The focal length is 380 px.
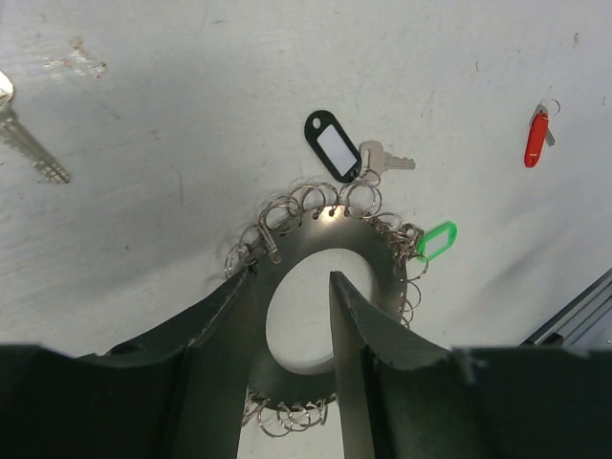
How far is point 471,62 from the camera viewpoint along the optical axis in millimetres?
269

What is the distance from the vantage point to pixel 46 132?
0.146 meters

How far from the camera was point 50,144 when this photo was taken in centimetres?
14.8

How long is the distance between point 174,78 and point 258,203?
0.240ft

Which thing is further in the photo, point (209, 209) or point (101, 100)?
point (209, 209)

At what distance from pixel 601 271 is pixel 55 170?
0.636m

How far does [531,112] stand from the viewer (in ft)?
1.070

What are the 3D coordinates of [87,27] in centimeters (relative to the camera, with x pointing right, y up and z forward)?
(-8.5, 8.1, 14.5)

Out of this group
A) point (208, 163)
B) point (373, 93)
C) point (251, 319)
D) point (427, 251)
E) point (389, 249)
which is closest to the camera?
point (251, 319)

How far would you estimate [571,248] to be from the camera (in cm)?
44.5

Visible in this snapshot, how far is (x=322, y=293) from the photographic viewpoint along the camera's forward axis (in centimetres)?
24.7

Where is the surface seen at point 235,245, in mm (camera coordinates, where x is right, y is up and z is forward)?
(-37, -6, 204)

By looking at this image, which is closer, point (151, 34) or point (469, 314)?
point (151, 34)

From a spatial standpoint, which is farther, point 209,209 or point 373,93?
point 373,93

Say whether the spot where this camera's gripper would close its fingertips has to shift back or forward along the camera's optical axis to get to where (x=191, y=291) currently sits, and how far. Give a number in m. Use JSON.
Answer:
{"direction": "forward", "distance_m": 0.047}

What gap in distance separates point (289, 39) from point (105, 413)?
190 mm

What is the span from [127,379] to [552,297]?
1.713ft

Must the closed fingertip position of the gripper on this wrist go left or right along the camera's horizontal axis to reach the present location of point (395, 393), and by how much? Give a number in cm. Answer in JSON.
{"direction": "right", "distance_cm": 1.6}

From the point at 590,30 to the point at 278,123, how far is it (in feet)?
1.115

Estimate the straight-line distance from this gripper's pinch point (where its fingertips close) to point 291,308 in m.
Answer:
0.091

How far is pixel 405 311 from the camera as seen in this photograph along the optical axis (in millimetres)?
297

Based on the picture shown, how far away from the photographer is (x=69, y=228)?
159 mm

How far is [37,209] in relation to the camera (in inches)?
5.95

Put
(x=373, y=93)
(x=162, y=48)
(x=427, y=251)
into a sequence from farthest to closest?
(x=427, y=251), (x=373, y=93), (x=162, y=48)

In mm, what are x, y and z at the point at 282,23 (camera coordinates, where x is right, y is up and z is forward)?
(-11, 105, 187)

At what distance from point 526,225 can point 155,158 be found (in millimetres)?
353

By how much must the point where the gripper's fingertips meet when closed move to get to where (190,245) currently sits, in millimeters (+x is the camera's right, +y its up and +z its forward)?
(-52, 11, 41)
